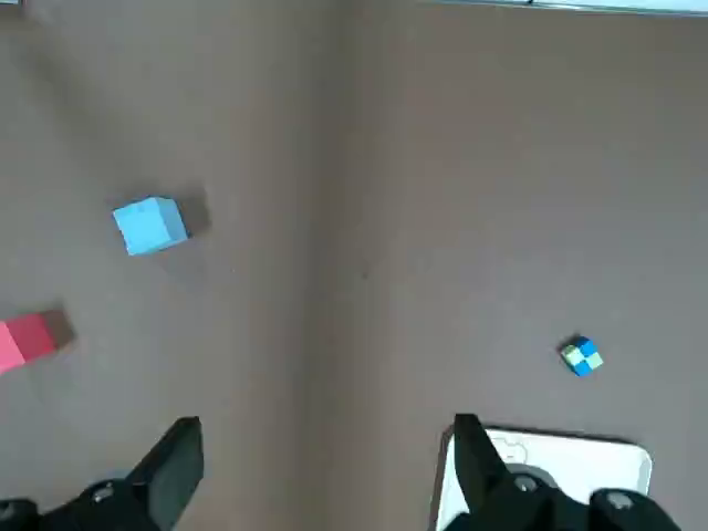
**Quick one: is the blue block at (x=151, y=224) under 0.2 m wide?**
yes

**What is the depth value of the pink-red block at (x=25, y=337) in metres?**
0.575

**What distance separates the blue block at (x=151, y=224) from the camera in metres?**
0.549

